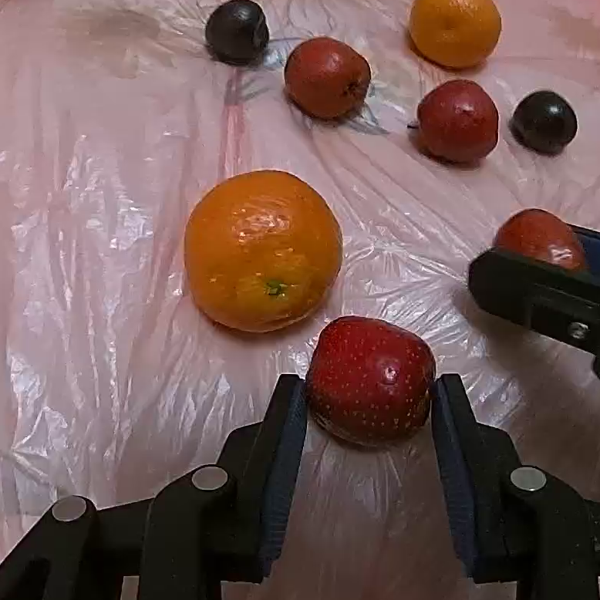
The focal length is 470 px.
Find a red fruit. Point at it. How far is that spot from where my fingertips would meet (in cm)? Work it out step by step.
Where the fingertips would meet: at (363, 390), depth ≈ 13.1 cm
Red fruit: at (371, 379), depth ≈ 11.1 cm
Ahead = object depth − fingertip depth = 11.1 − 13.1 = -2.0 cm
Right of the fingertips ≈ 0.2 cm
Down from the fingertips ≈ -0.8 cm
Total distance = √(ahead² + right² + down²) = √((-2.0)² + 0.2² + (-0.8)²) = 2.2 cm
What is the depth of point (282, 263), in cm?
11.5
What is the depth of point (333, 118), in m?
0.178
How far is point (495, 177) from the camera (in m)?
0.181
